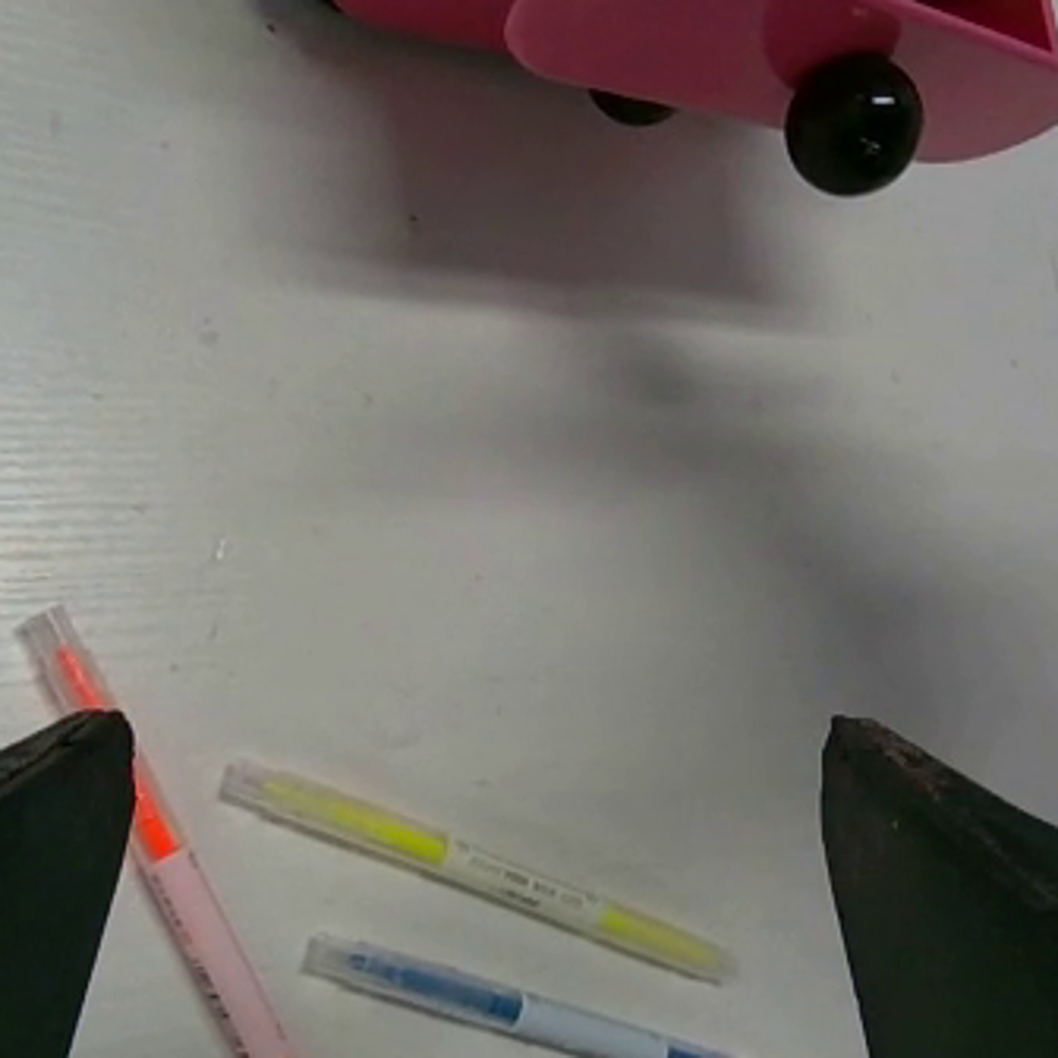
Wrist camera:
Q1. Any idea how wide the black knob at (858, 111) is? (in millimetres)
A1. 30 millimeters.

Q2. How far do you reckon the black knob at (858, 111) is from the orange marker at (184, 898)? (in millimetres)
A2. 221 millimeters.

Q3. I want to know how far the orange marker is from the camera. (in millimetres)
A3. 248 millimeters.

